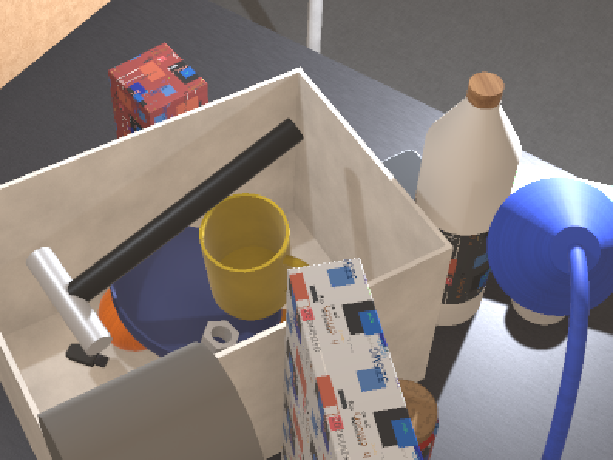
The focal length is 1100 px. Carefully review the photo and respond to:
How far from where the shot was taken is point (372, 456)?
73.1 centimetres

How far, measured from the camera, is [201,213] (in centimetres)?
100.1

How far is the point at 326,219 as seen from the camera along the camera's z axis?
1.182 meters

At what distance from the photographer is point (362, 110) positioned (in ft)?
4.492

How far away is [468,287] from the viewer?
112.5cm

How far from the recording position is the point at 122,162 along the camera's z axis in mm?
1047

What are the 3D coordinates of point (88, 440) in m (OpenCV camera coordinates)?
(-0.085, 0.083, 0.428)

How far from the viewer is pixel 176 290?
3.619 feet

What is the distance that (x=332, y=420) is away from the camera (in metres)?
0.746

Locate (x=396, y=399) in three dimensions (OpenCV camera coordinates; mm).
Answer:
(61, 116, 759)

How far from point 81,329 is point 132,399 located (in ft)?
1.773

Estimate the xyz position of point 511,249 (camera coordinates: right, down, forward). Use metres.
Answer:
(0.178, 0.017, 0.965)

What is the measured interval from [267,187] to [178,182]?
126mm

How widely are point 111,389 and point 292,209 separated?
81.8cm

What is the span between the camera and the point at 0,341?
883 millimetres
